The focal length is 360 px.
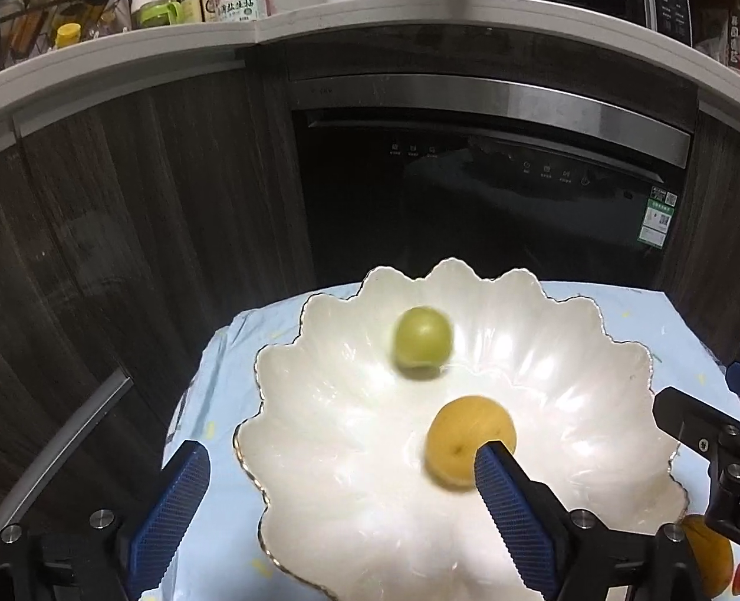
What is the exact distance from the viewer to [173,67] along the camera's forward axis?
34.0cm

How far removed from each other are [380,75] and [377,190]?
18.3 cm

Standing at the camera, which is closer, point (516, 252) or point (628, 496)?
point (628, 496)

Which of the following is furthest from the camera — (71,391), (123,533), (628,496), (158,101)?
(158,101)

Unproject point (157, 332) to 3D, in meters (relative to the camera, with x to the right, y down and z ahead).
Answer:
(-0.284, 0.036, 0.426)

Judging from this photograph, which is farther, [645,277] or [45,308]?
[645,277]

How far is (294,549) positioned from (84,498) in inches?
16.05

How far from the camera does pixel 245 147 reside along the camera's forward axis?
50.8 centimetres

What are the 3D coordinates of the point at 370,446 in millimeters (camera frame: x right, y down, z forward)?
(1, 99, 233)

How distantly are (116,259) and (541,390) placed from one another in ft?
1.498

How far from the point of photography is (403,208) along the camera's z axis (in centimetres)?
55.0

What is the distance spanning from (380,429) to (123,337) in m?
0.343

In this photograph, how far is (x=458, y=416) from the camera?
7.70 inches

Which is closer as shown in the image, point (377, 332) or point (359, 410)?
point (359, 410)

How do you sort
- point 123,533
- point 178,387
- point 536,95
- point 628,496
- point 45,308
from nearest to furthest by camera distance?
point 123,533 → point 628,496 → point 45,308 → point 536,95 → point 178,387

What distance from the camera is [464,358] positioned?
0.287 metres

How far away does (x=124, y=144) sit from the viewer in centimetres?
31.7

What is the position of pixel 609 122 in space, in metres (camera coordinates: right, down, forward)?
(0.300, -0.231, 0.340)

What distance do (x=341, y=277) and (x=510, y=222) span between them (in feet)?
1.090

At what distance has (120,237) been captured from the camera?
0.345 m

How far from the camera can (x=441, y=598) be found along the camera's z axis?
0.463 feet

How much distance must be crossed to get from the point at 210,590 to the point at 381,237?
0.540m

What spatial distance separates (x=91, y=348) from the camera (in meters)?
0.329
